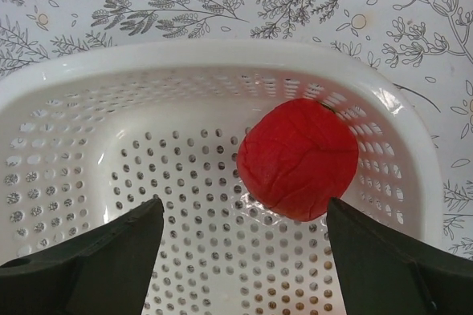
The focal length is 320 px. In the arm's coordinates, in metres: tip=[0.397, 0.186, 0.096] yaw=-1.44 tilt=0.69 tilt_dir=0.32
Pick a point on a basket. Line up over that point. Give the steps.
Basket: at (99, 131)
Where the gripper would land: (250, 195)
Gap right in the image: about -0.119 m
Gap up in the image: about 0.027 m
Image right, in the arm's axes = (cos(yaw), sin(yaw)) = (cos(-1.44), sin(-1.44)) = (0.130, -0.991)
Image up, in the arm's axes = (-sin(yaw), cos(yaw)) = (0.991, 0.130)
Move = gap right * image right + gap up * image up = -0.119 * (0.130, -0.991) + 0.027 * (0.991, 0.130) = (0.011, 0.121) m
Goal = tip + move = (0.397, 0.186) + (0.011, 0.121) = (0.408, 0.307) m
Distance to move = sqrt(0.011^2 + 0.121^2) = 0.121 m
Lined up already (within 0.02 m)? 0.121 >= 0.02, so no
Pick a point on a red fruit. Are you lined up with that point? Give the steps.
Red fruit: at (298, 157)
Where the gripper would land: (250, 195)
Gap right in the image: about 0.024 m
Gap up in the image: about 0.021 m
Image right, in the arm's axes = (cos(yaw), sin(yaw)) = (cos(-1.44), sin(-1.44)) = (0.130, -0.991)
Image up, in the arm's axes = (-sin(yaw), cos(yaw)) = (0.991, 0.130)
Move = gap right * image right + gap up * image up = 0.024 * (0.130, -0.991) + 0.021 * (0.991, 0.130) = (0.024, -0.021) m
Goal = tip + move = (0.397, 0.186) + (0.024, -0.021) = (0.421, 0.165) m
Distance to move = sqrt(0.024^2 + (-0.021)^2) = 0.032 m
Lined up (within 0.02 m)? 0.032 >= 0.02, so no
